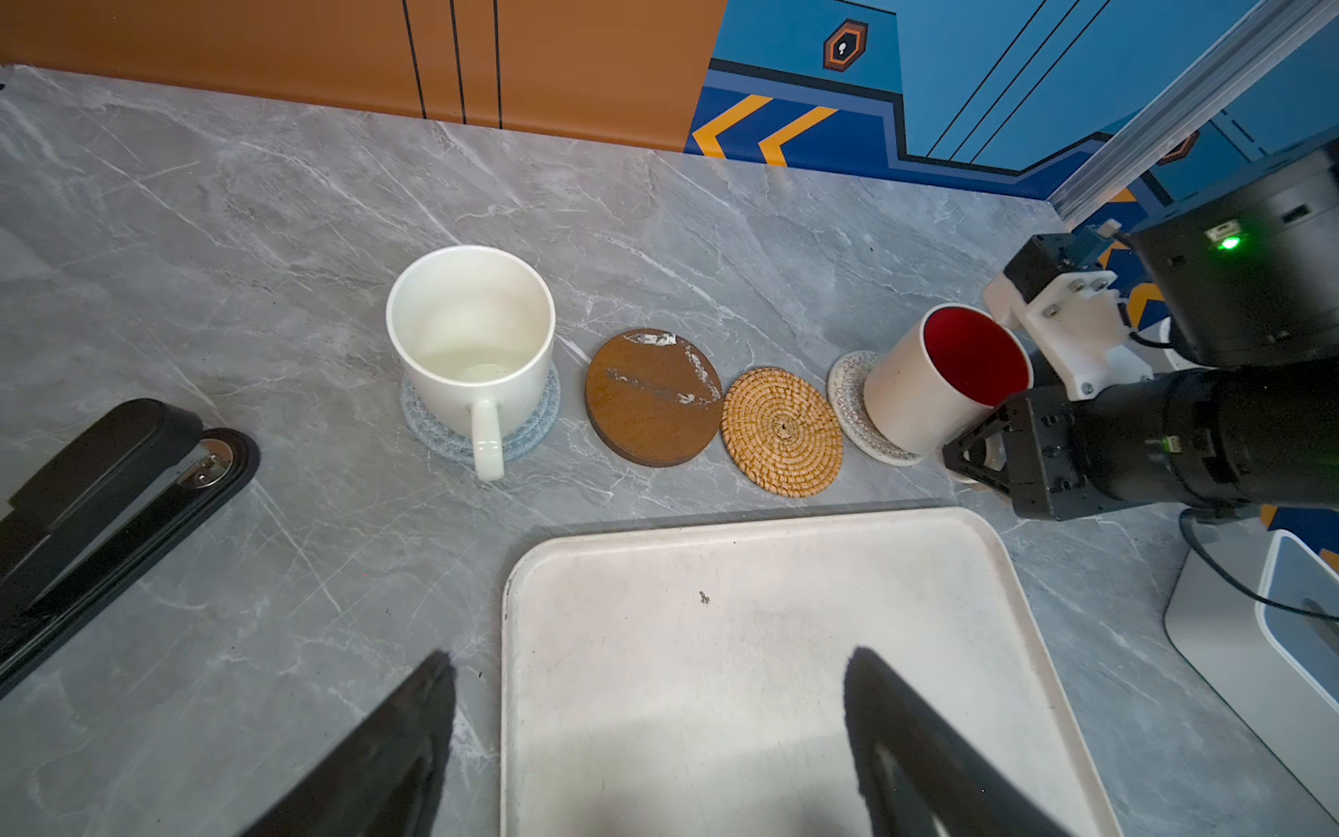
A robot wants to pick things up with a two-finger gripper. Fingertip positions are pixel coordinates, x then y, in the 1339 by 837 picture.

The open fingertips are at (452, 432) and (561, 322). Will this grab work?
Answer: Yes

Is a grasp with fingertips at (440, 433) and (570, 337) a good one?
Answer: Yes

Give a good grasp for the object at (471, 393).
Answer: [[404, 395], [561, 337]]

